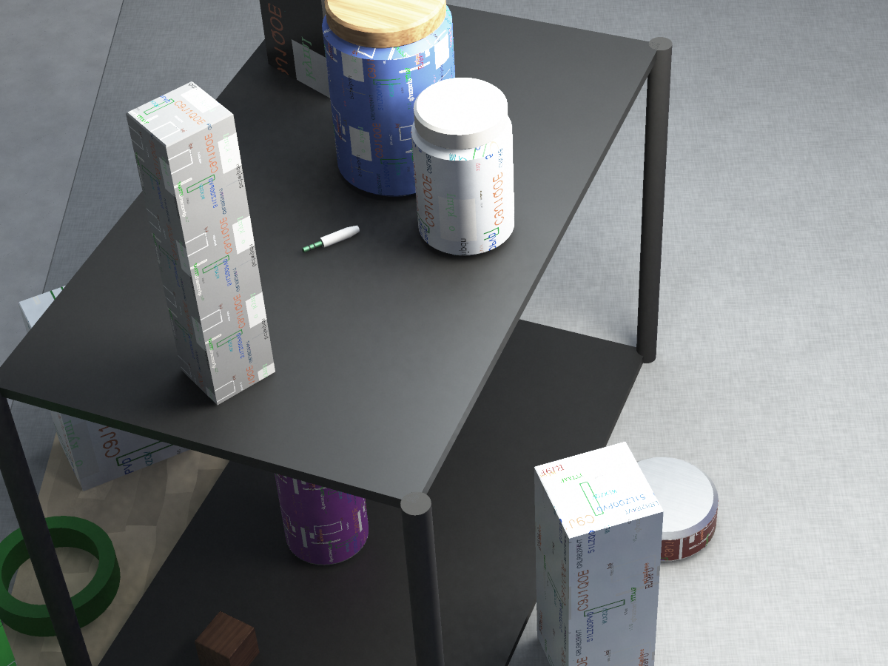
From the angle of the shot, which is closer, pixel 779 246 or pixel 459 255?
pixel 459 255

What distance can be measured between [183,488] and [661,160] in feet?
1.55

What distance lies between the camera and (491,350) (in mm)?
1073

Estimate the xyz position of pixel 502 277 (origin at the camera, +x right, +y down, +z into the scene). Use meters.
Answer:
(0.037, -0.035, 1.120)

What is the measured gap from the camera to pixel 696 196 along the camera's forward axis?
1.68 m

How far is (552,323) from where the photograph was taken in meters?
1.56

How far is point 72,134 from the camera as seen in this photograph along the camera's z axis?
309.2 centimetres

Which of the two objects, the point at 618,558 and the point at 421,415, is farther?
the point at 618,558

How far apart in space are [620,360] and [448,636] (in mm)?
324

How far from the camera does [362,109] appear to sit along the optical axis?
1131 mm

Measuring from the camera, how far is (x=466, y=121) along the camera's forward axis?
3.511 ft

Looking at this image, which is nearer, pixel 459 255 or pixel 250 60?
pixel 459 255

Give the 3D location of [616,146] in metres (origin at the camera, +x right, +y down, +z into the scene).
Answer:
(0.173, -0.186, 1.741)

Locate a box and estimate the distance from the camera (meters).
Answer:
[597,559], 1.163 meters

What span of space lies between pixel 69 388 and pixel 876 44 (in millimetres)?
1092

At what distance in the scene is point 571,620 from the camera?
120.0 centimetres

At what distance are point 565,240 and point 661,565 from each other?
1.293 ft

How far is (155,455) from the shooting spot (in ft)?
4.78
